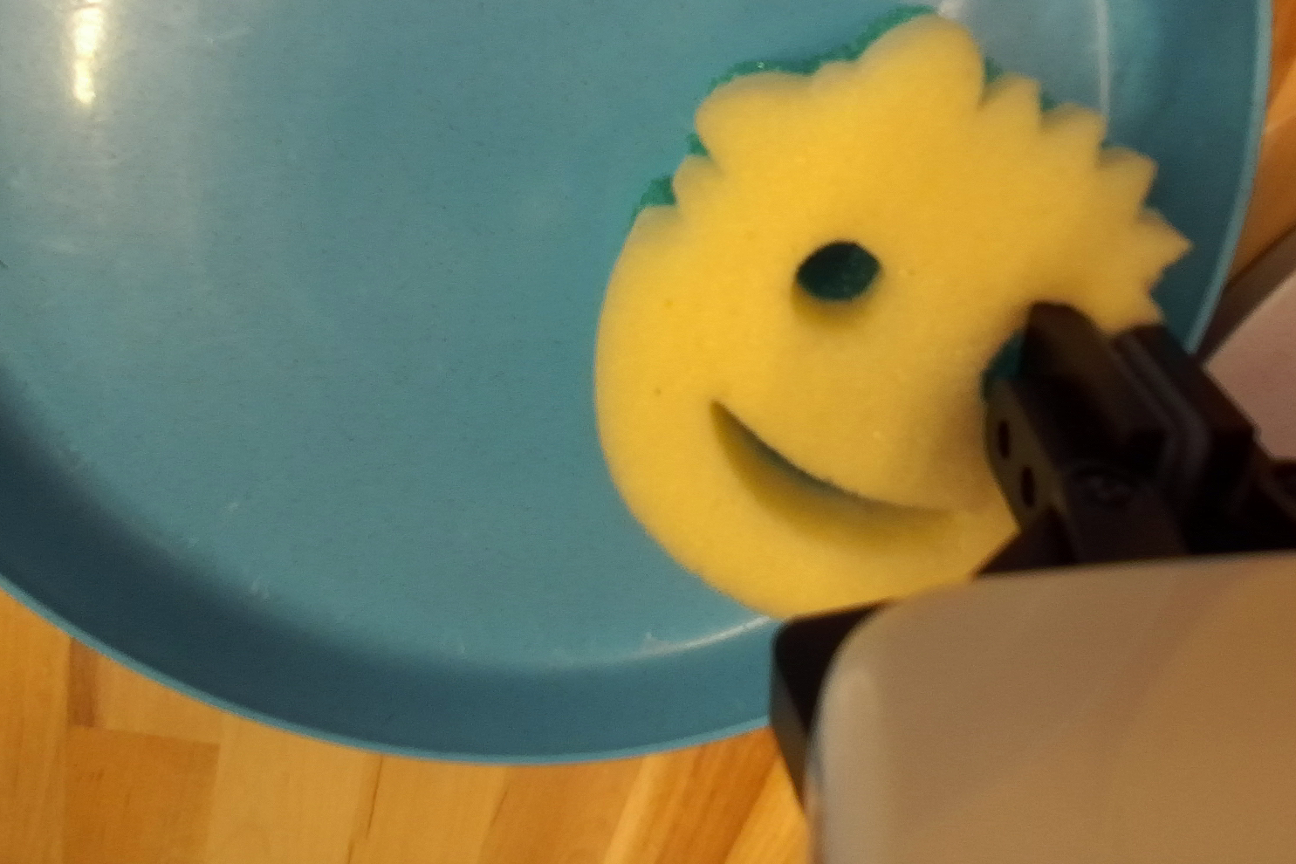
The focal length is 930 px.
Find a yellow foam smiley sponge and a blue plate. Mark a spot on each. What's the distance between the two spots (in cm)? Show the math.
Yellow foam smiley sponge: at (897, 208), depth ≈ 14.3 cm
Blue plate: at (275, 145), depth ≈ 16.6 cm
Difference in the image plane ≈ 10.8 cm
Depth difference = 16.6 - 14.3 = 2.3 cm
Straight-line distance = sqrt(difference in the image plane^2 + depth difference^2) = sqrt(10.8^2 + 2.3^2) = 11.0 cm
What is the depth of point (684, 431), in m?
0.158
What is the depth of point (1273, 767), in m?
0.062
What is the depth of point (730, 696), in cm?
21.6
